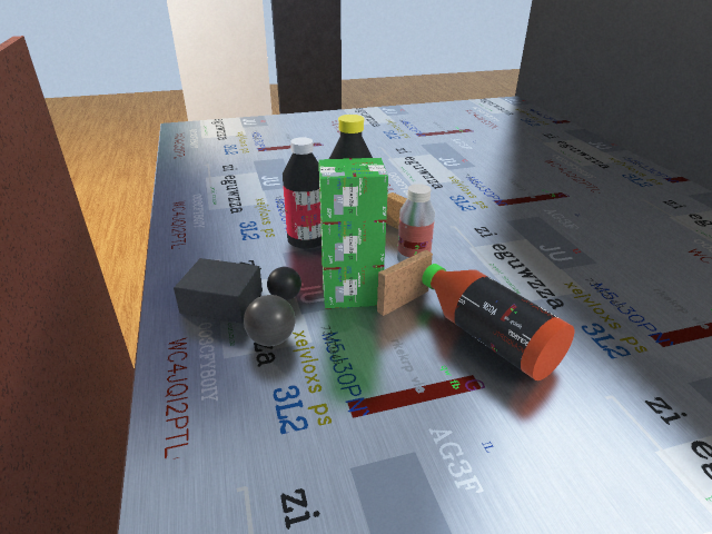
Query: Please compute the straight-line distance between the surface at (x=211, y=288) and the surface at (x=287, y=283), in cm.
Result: ~9 centimeters
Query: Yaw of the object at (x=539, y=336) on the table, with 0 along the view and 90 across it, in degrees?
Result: ~38°
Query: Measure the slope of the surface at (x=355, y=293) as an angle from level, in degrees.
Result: ~90°
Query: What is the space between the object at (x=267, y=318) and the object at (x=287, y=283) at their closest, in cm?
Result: ~3 centimeters
